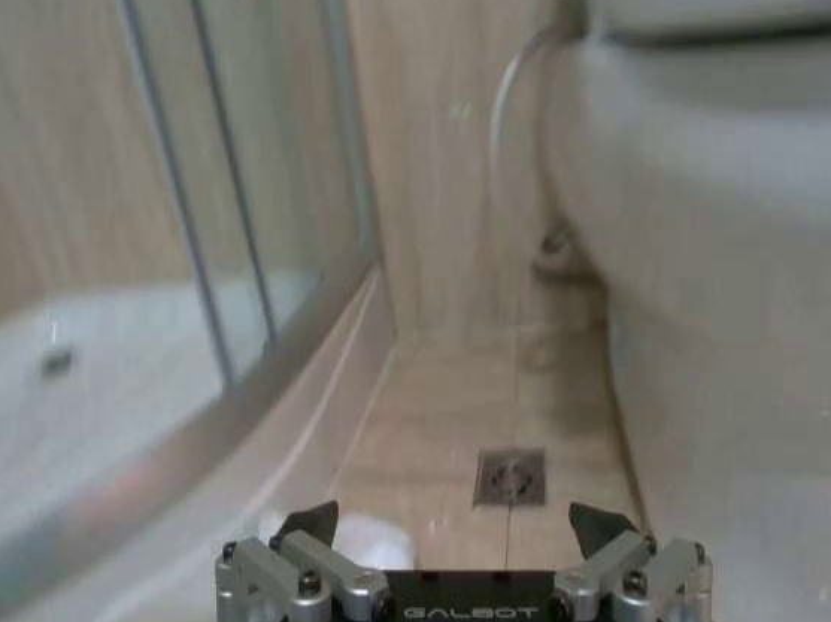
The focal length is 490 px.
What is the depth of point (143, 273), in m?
1.081
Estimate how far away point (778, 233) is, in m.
0.254
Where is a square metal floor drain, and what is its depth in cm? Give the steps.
Position in the image: (509, 479)
Endpoints: (478, 477), (545, 477)
Span in pixels = 545 - 478 = 67 px
Physical span ≈ 9.4 cm
Distance from the camera = focal length * physical span / span in pixels = 490 * 9.4 / 67 = 68.7 cm
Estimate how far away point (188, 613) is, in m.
0.531
